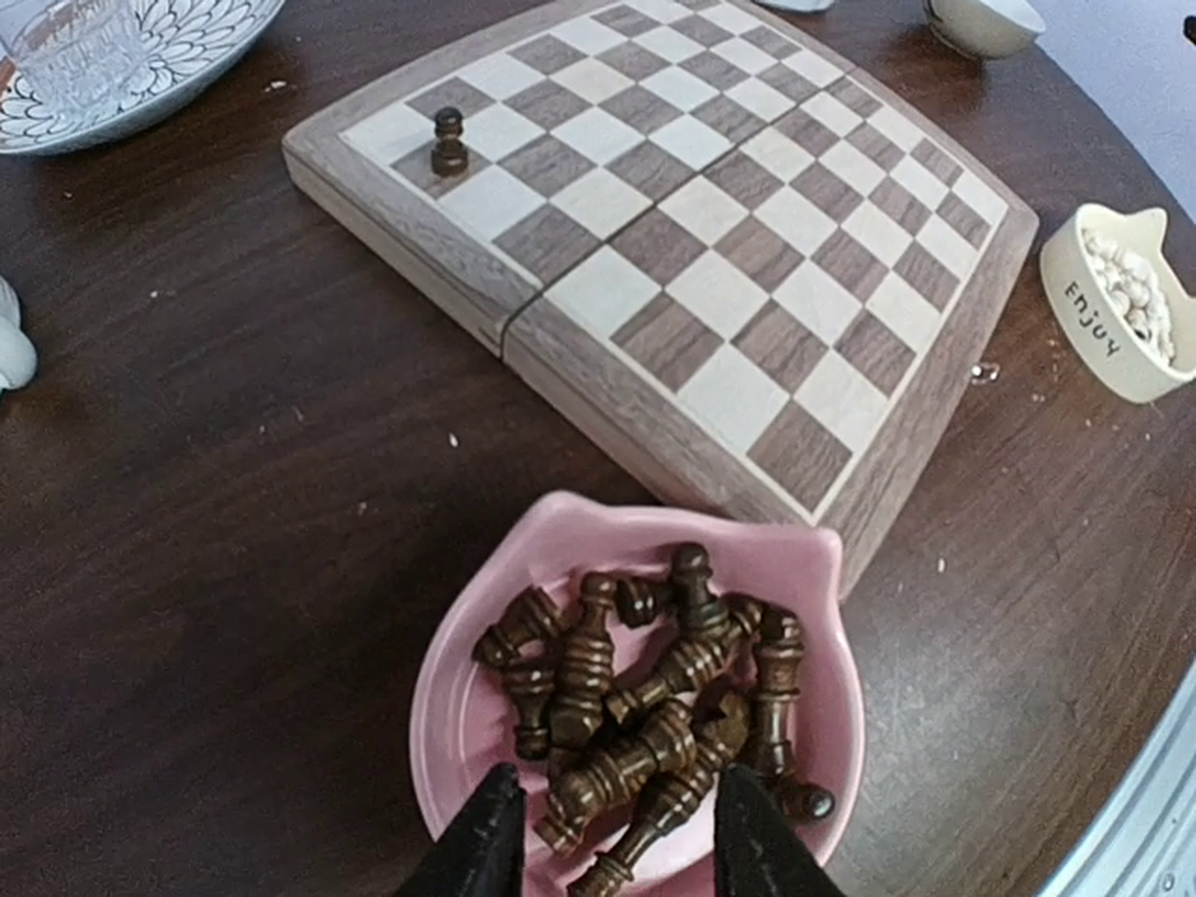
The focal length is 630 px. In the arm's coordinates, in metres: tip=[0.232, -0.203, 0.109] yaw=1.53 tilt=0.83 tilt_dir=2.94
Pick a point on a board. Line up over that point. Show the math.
Board: pixel (703, 232)
Spot straight below the gripper: (579, 764)
Offset right in the picture ~ 0.043 m
Offset up in the picture ~ 0.188 m
Picture right, in the arm's axes = (cos(yaw), sin(yaw)) = (cos(1.53), sin(1.53)) = (0.041, 0.999)
Picture up, in the arm's axes = (-sin(yaw), cos(yaw)) = (-0.999, 0.041)
Move = offset right * picture right + offset up * picture up = 0.043 * (0.041, 0.999) + 0.188 * (-0.999, 0.041) = (-0.186, 0.051) m
Target = tip + move = (0.232, -0.203) + (-0.186, 0.051) = (0.046, -0.152) m
Length of the move = sqrt((-0.186)**2 + 0.051**2) = 0.193 m
Lined up already (within 0.02 m)? 0.193 >= 0.02, so no
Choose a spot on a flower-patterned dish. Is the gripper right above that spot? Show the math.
Flower-patterned dish: pixel (197, 38)
Spot straight below the gripper: (579, 764)
Offset right in the picture ~ -0.245 m
Offset up in the picture ~ 0.345 m
Picture right, in the arm's axes = (cos(yaw), sin(yaw)) = (cos(1.53), sin(1.53)) = (0.041, 0.999)
Picture up, in the arm's axes = (-sin(yaw), cos(yaw)) = (-0.999, 0.041)
Move = offset right * picture right + offset up * picture up = -0.245 * (0.041, 0.999) + 0.345 * (-0.999, 0.041) = (-0.355, -0.231) m
Target = tip + move = (0.232, -0.203) + (-0.355, -0.231) = (-0.123, -0.434) m
Length of the move = sqrt((-0.355)**2 + (-0.231)**2) = 0.424 m
Lined up (within 0.02 m)? 0.424 >= 0.02, so no
